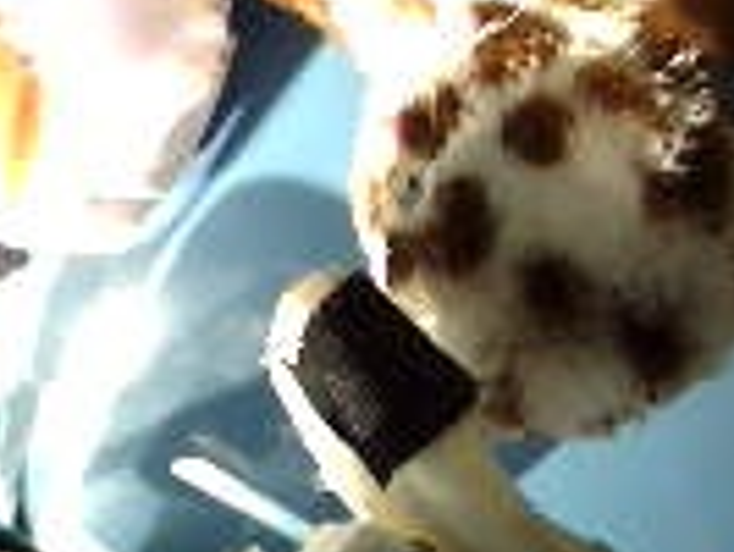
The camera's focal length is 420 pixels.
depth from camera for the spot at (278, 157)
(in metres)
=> 0.135 metres from the camera.
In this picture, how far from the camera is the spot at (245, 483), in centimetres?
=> 18.7 centimetres, roughly.
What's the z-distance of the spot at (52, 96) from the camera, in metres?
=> Roughly 0.069 metres from the viewpoint.
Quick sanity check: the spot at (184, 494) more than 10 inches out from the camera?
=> nope
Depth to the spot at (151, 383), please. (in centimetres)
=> I'd say 17.3 centimetres.
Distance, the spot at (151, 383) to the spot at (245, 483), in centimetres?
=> That's roughly 6.8 centimetres.
